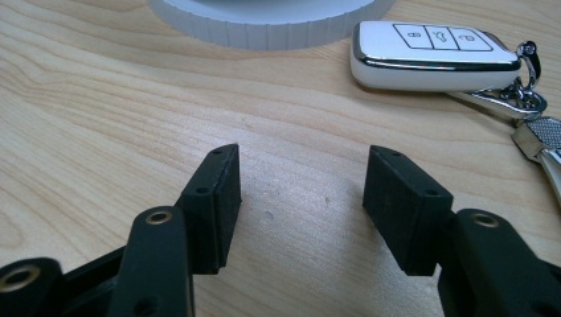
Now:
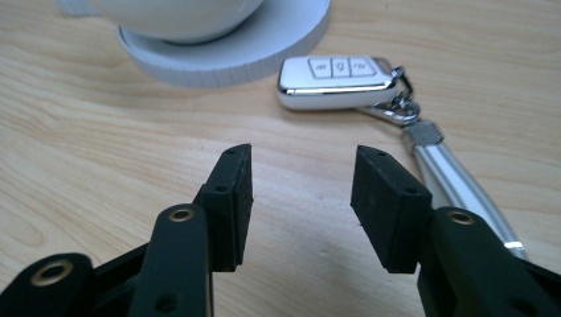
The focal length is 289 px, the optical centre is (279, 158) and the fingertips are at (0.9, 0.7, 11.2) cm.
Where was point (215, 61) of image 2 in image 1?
[268, 15]
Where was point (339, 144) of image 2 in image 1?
[427, 137]
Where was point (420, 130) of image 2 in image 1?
[544, 129]
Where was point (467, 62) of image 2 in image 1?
out of view
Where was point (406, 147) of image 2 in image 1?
[523, 149]
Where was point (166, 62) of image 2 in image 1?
[201, 10]
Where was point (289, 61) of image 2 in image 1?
[366, 24]
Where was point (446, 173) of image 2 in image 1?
out of view
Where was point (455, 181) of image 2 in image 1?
out of view
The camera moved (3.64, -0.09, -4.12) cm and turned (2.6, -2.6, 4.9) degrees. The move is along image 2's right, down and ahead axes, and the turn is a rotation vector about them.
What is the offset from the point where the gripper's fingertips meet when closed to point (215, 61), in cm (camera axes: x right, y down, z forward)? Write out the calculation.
Match in image 1: (268, 15)
Lens distortion: small
With the camera's turn undone = (268, 15) rotated by (-2.6, 2.6, -4.9) degrees = (270, 32)
Shift in x = 270 - 215 = 55 px
Pixels from centre = 270 - 279 = -9 px
Depth = (focal length * move right - pixels from centre * move ahead) / shift = (289 * 3.64 - (-9) * (-4.12)) / 55 = (1051.96 - 37.08) / 55 = 1014.88 / 55 = 18.5 cm
Right of the camera = (x - centre x) * depth / focal length = (215 - 279) * 18.5 / 289 = -4.1 cm
Down from the camera = (y - centre y) * depth / focal length = (61 - 158) * 18.5 / 289 = -6.2 cm
Offset = (right, down, depth) - fingertips = (-4.1, -6.2, 18.5) - (0.9, 0.7, 11.2) = (-5.0, -6.9, 7.3) cm
If I closed now, would that point be between the fingertips? no
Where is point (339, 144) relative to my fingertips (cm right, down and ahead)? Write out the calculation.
Match in image 1: (427, 137)
Lens distortion: small
With the camera's turn undone = (427, 137) rotated by (-2.6, 2.6, -4.9) degrees = (442, 136)
Shift in x = 442 - 339 = 103 px
Pixels from centre = 442 - 279 = 163 px
Depth = (focal length * move right - pixels from centre * move ahead) / shift = (289 * 3.64 - 163 * (-4.12)) / 103 = (1051.96 - (-671.56)) / 103 = 1723.52 / 103 = 16.7 cm
Right of the camera = (x - centre x) * depth / focal length = (339 - 279) * 16.7 / 289 = 3.5 cm
Down from the camera = (y - centre y) * depth / focal length = (144 - 158) * 16.7 / 289 = -0.8 cm
Offset = (right, down, depth) - fingertips = (3.5, -0.8, 16.7) - (0.9, 0.7, 11.2) = (2.6, -1.5, 5.5) cm
If I closed now, would that point be between the fingertips? no
